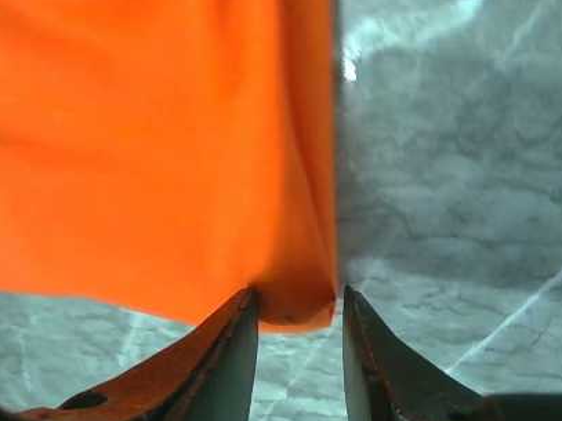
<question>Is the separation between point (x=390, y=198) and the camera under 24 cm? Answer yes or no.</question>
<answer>yes</answer>
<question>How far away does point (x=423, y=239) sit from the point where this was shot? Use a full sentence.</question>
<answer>The z-distance from the camera to point (x=423, y=239) is 14.8 cm.</answer>
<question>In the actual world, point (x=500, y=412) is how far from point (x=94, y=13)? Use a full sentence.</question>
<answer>From point (x=500, y=412) to point (x=94, y=13) it is 13.2 cm.</answer>
